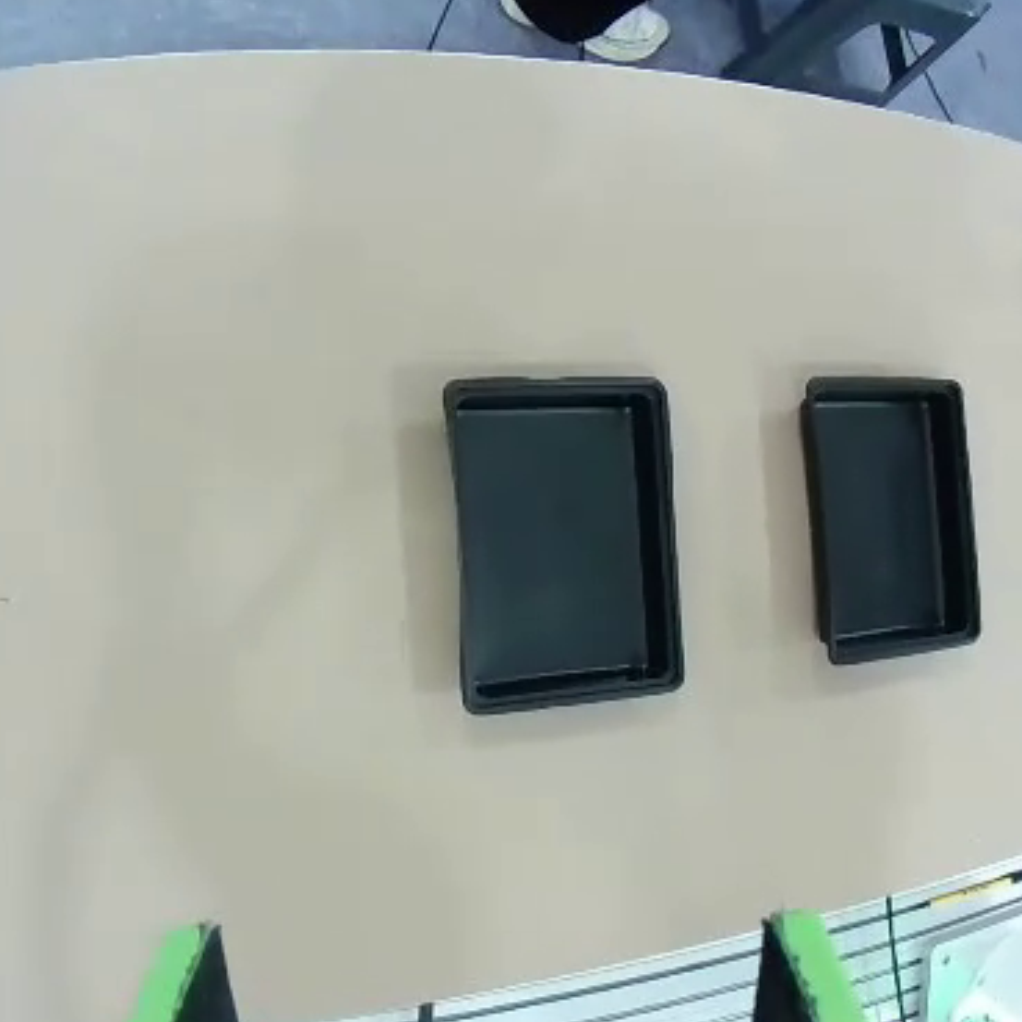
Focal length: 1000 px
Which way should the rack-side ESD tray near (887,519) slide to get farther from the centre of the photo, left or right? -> Right.
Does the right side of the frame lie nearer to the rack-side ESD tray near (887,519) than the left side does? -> Yes.
